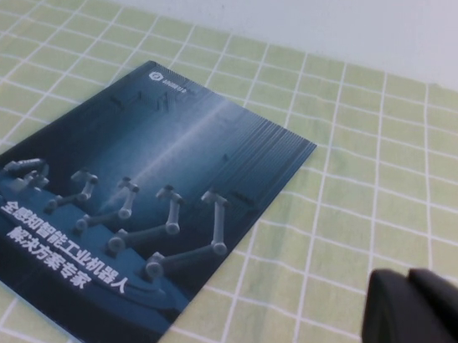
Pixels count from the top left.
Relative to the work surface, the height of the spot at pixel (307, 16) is 0.04 m.
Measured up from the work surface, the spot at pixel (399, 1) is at 0.09 m.
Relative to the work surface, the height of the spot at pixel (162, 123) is 0.00 m.
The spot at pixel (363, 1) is 0.08 m above the work surface.
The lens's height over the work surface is 0.33 m.
